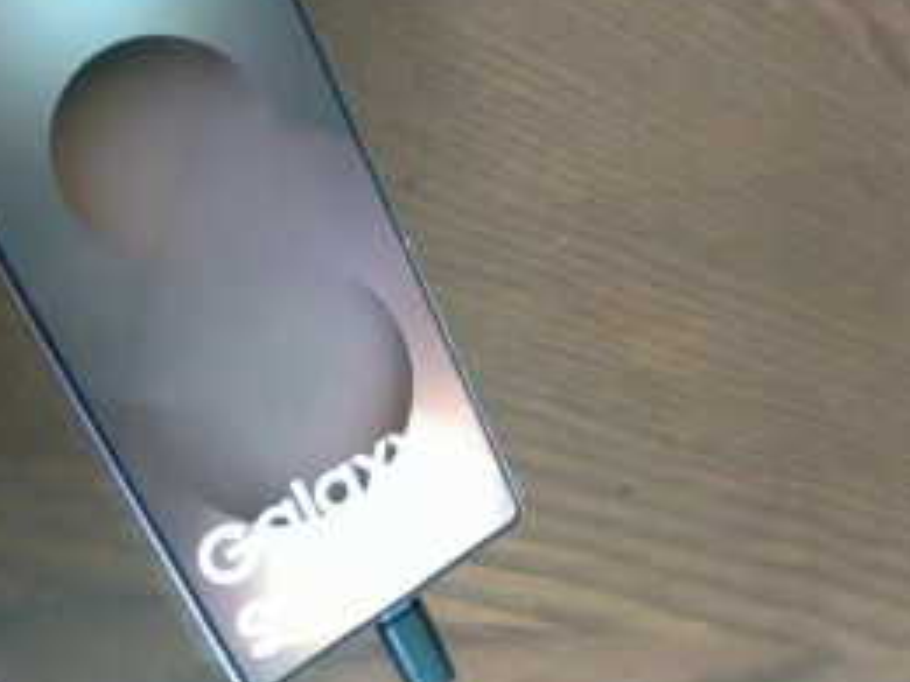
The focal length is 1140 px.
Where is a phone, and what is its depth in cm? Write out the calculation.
Position in the image: (92, 29)
Endpoints: (41, 337), (364, 156)
Size in the image = √((364 - 41)² + (337 - 156)²) = 370 px
Physical size ≈ 7.6 cm
Distance from the camera = focal length · physical size / size in the image = 1140 · 7.6 / 370 = 23.4 cm
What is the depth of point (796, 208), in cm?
33.5
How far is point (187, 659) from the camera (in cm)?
24.4
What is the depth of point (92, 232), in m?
0.220
